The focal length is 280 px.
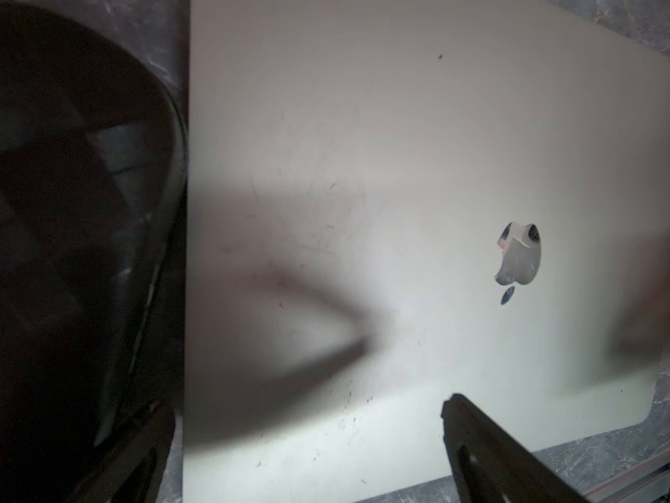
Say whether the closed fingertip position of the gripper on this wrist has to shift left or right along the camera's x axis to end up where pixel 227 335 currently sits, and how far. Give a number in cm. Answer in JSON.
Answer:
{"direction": "left", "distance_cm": 2.9}

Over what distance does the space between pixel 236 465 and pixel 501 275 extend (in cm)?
13.9

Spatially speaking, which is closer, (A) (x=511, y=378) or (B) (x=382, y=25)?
(B) (x=382, y=25)

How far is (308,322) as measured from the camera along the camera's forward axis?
0.11 m

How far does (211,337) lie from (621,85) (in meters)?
0.23

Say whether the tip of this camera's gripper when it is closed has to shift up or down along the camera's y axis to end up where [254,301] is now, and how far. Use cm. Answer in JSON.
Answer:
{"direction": "up", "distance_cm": 3.3}

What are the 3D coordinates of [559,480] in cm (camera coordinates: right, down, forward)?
(4.7, 4.6, 6.6)

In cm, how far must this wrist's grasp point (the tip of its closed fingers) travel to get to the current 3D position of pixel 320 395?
2.1

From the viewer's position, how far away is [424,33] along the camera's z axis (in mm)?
111

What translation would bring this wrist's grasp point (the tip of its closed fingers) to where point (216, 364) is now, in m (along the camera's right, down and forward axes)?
(-0.033, -0.012, 0.002)

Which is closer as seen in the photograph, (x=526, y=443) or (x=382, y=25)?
(x=382, y=25)

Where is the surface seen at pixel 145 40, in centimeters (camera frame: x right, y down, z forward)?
(-6.2, -6.4, 8.6)

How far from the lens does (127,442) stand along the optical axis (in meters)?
0.07

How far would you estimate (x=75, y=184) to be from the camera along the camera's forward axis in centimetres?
6.8

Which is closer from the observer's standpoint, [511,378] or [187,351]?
[187,351]

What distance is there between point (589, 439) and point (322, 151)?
276 millimetres

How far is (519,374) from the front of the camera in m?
0.16

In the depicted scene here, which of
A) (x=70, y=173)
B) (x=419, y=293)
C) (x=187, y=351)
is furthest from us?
(x=419, y=293)

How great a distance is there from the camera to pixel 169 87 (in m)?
0.09

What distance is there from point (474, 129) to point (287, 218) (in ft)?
0.29

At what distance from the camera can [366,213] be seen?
11.1 centimetres

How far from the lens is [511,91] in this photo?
131 millimetres

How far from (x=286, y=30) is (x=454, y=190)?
0.285 feet

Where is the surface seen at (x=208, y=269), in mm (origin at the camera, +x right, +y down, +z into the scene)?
(-43, 6, 92)

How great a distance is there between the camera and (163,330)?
0.10 meters

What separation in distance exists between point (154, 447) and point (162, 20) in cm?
12.7

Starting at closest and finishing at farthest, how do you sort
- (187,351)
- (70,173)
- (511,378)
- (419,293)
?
1. (70,173)
2. (187,351)
3. (419,293)
4. (511,378)
